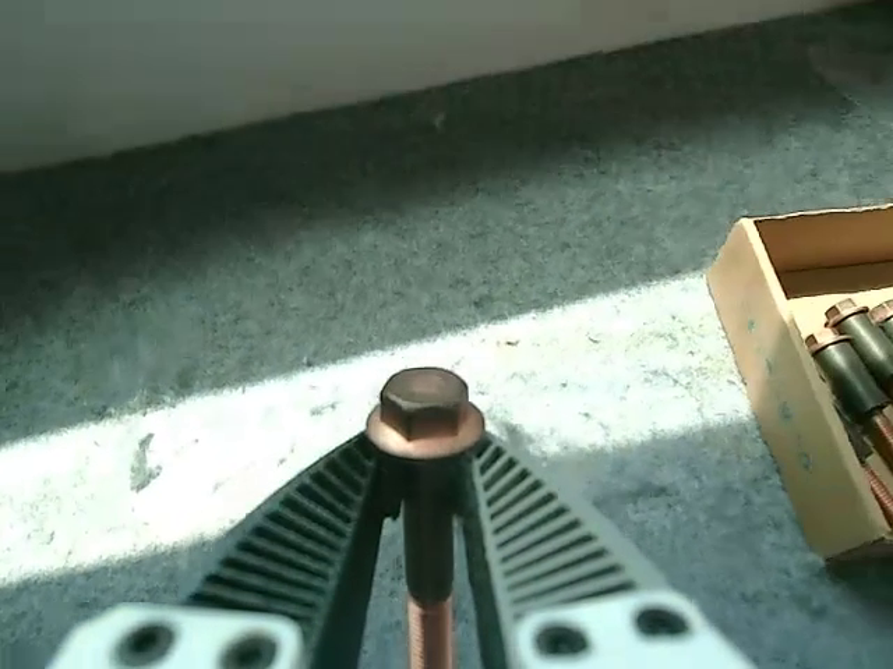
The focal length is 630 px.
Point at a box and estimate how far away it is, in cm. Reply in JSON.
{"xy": [839, 512], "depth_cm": 24.5}
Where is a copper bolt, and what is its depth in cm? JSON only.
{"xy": [423, 424], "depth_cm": 11.2}
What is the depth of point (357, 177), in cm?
39.4
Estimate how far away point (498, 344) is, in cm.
32.9
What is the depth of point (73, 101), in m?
0.380
